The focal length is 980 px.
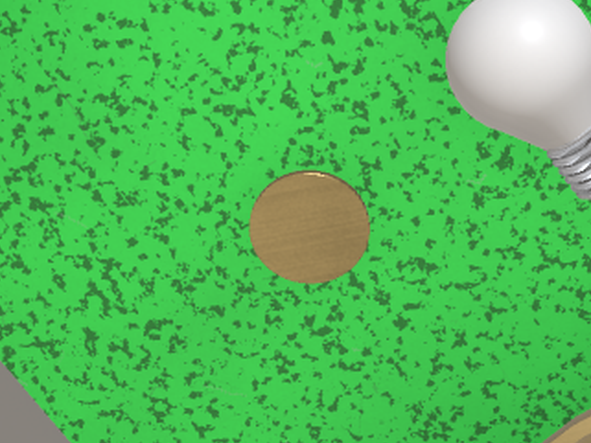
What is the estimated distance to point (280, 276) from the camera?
19.2 cm

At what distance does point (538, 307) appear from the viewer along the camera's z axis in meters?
0.194

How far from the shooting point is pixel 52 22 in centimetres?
17.6

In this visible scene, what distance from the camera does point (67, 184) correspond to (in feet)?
0.619

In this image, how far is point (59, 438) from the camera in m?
0.213

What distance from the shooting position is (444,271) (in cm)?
19.2

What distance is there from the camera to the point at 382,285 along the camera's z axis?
0.194 m

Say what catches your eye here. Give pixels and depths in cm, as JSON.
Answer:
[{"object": "bulb", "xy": [538, 81], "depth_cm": 15.0}, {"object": "coin", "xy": [310, 227], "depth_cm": 18.7}]

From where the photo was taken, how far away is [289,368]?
0.202 metres
